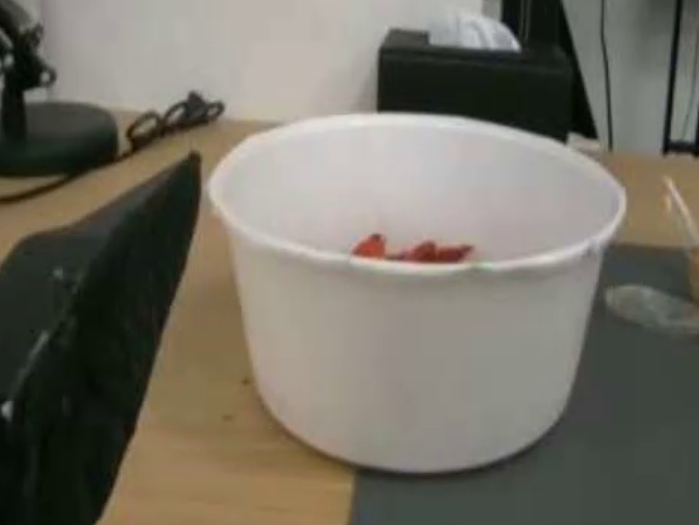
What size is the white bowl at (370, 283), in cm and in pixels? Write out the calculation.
Real size ≈ 17.6 cm
Opposite edges: (233, 256), (584, 326)
Size in pixels = √((584 − 233)² + (326 − 256)²) = 358 px
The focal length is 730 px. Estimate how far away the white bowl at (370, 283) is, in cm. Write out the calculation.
Distance = focal length × real size / size in pixels = 730 × 17.6 / 358 = 35.9 cm
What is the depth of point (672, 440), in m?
0.395
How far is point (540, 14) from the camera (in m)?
0.969
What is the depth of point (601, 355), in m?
0.463
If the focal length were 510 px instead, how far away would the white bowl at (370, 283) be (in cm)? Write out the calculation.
Distance = focal length × real size / size in pixels = 510 × 17.6 / 358 = 25.1 cm
